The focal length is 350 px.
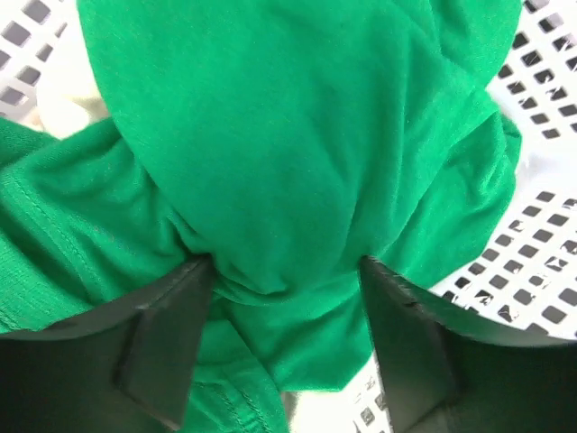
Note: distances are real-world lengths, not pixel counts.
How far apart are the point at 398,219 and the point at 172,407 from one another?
10.2cm

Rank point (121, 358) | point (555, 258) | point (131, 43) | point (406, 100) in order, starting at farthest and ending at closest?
1. point (555, 258)
2. point (406, 100)
3. point (131, 43)
4. point (121, 358)

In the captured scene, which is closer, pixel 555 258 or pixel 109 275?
pixel 109 275

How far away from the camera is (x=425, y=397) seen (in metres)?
0.078

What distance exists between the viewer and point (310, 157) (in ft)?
0.377

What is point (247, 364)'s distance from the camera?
0.148 metres

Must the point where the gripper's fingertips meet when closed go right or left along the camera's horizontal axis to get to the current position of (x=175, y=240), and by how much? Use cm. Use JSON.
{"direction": "left", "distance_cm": 3.8}

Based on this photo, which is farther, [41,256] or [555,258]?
[555,258]

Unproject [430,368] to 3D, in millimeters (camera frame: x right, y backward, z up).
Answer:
(30, -75, -32)

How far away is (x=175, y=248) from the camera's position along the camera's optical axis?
12.3cm

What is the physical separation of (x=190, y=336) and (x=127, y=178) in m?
0.055

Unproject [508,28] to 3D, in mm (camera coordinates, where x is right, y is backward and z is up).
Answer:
(80, -128, 71)

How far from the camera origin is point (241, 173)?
4.49 inches

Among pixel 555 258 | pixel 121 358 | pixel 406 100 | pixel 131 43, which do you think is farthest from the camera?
pixel 555 258

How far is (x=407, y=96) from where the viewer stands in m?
0.122

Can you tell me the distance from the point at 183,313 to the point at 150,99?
0.065m

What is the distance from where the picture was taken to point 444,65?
12.0cm

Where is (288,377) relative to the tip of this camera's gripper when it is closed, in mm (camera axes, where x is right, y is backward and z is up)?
(1, -5, -50)

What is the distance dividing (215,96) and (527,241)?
0.155 m

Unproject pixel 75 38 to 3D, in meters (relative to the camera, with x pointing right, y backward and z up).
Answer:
(-0.070, -0.113, 0.059)

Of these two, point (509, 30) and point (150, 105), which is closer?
point (150, 105)

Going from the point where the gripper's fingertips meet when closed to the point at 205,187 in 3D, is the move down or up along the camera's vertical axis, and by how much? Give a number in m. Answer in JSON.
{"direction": "up", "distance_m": 0.030}

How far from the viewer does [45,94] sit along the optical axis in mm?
115

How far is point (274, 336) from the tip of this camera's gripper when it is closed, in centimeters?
3.1

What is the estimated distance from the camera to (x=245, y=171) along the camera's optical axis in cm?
11.4

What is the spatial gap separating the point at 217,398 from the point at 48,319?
7.1 centimetres

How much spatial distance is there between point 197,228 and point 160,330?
0.038m
